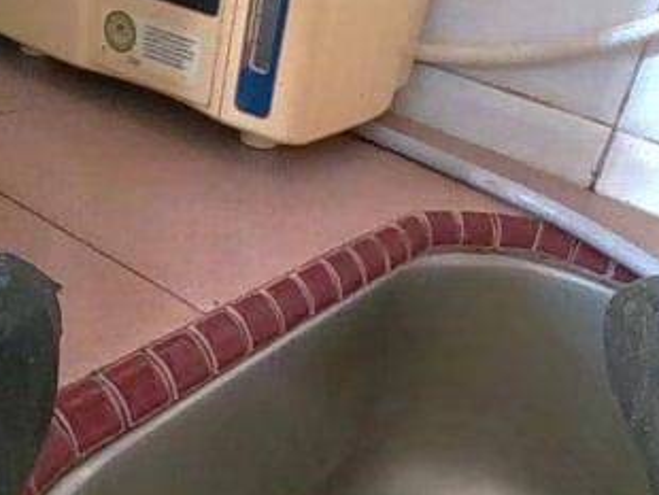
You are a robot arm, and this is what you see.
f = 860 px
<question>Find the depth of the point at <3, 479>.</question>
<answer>That's 7.9 centimeters.</answer>
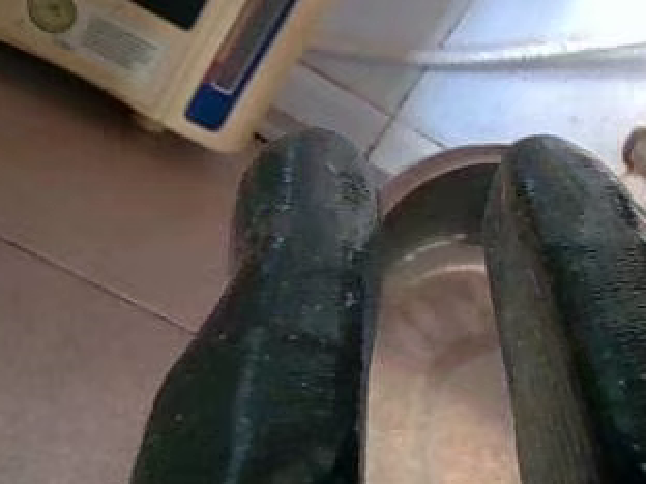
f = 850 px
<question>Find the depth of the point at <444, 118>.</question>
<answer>That's 54.1 centimeters.</answer>
